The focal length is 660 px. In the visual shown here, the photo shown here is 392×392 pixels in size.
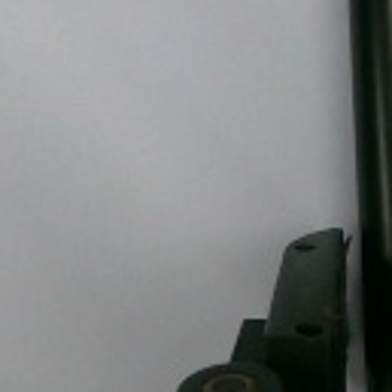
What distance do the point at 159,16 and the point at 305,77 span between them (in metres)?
0.03

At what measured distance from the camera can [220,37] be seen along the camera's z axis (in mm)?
117

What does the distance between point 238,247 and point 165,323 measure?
19 millimetres

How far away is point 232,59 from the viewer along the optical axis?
11.6 cm

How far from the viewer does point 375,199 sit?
88 mm

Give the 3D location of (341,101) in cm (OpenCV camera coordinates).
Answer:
(2.5, -1.6, 11.1)

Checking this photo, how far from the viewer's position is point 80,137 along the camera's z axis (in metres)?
0.12

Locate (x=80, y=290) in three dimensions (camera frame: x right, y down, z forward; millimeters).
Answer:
(-20, 17, 123)

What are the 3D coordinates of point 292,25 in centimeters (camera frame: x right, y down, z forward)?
(1.7, -2.9, 11.3)

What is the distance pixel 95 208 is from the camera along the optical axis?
0.12m

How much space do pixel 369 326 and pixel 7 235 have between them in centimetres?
6.9

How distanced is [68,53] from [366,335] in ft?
0.23

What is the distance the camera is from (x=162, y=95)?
0.12 metres

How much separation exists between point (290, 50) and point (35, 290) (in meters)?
0.06

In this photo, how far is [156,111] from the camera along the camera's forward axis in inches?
4.72

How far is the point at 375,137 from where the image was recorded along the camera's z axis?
0.291 ft

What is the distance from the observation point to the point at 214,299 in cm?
11.7

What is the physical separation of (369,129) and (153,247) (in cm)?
4.7
